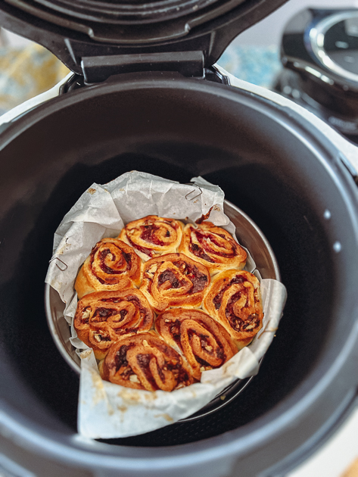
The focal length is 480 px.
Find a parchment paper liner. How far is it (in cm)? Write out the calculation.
Location: (77, 246)
Edge pixels: (134, 171), (157, 428)
Size in pixels = √((157 − 134)² + (428 − 171)²) = 258 px
Physical size ≈ 21.7 cm
Depth = focal length × physical size / size in pixels = 480 × 21.7 / 258 = 40.4 cm
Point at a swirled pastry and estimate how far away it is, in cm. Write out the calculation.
Location: (145, 364)
Edge pixels: (106, 357), (189, 372)
Size in pixels = √((189 − 106)² + (372 − 357)²) = 84 px
Physical size ≈ 6.5 cm
Depth = focal length × physical size / size in pixels = 480 × 6.5 / 84 = 37.1 cm
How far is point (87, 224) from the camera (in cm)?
42.3
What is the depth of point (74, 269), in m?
0.421
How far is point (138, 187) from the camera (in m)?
0.432
